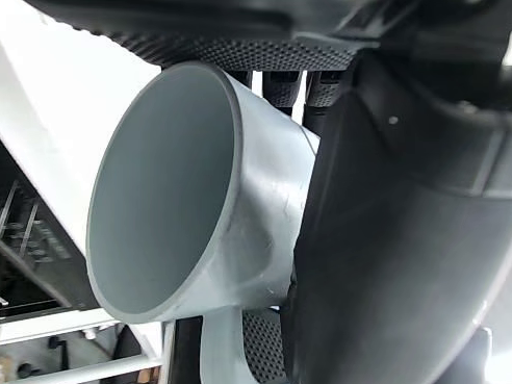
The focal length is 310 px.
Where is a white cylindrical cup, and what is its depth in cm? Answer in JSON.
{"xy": [222, 230], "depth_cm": 7.2}
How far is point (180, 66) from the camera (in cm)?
9.2
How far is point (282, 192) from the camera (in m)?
0.085
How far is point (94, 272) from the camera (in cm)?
10.2
